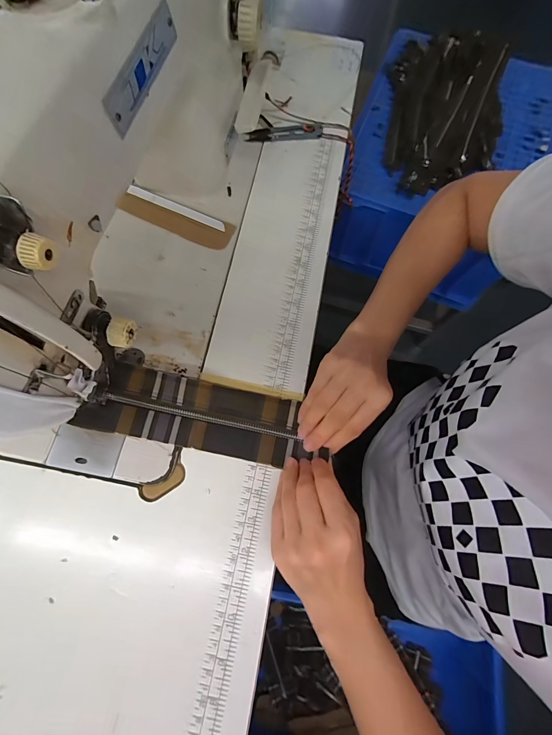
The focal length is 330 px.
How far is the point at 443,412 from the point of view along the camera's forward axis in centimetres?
28.4

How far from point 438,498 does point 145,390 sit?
278 mm

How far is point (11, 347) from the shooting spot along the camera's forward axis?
164 mm

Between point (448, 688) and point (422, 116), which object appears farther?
point (448, 688)

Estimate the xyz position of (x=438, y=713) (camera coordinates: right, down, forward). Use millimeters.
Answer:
(401, 855, 834)

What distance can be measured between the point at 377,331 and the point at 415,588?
1.027 ft

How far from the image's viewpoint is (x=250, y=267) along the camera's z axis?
0.38m

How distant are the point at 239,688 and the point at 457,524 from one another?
0.21m

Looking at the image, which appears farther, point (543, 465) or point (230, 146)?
point (230, 146)

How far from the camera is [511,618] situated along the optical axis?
8.00 inches

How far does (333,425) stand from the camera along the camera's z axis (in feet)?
0.98

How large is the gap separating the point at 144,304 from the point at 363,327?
0.23 meters

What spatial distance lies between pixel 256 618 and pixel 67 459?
21.8 centimetres

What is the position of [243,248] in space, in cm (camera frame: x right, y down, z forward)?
(-3.8, -13.8, 38.3)

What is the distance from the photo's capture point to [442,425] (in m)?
0.28

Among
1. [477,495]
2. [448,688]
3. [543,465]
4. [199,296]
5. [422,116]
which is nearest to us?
[543,465]

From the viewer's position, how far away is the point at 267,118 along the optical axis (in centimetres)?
45.1

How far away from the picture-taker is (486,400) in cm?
23.4

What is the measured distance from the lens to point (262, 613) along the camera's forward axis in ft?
0.92

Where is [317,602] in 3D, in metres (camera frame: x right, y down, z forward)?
(0.031, 0.179, 0.256)

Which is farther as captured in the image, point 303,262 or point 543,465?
point 303,262

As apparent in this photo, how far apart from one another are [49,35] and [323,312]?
963mm

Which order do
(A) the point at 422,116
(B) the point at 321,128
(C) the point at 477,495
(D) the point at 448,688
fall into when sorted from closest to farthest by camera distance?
(C) the point at 477,495 → (B) the point at 321,128 → (A) the point at 422,116 → (D) the point at 448,688
